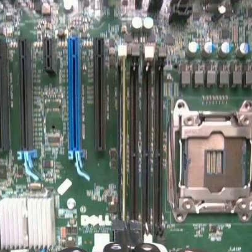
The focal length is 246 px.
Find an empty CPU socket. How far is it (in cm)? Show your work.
Position in the image: (217, 160)
Edge pixels: (214, 111), (214, 212)
Size in pixels = 212 - 111 = 101 px
Physical size: about 8.5 cm
Depth = focal length * physical size / size in pixels = 246 * 8.5 / 101 = 20.7 cm
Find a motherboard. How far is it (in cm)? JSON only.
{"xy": [57, 112], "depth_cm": 20.8}
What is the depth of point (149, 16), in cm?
20.2
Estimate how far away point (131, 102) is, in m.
0.205
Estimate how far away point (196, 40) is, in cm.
20.3
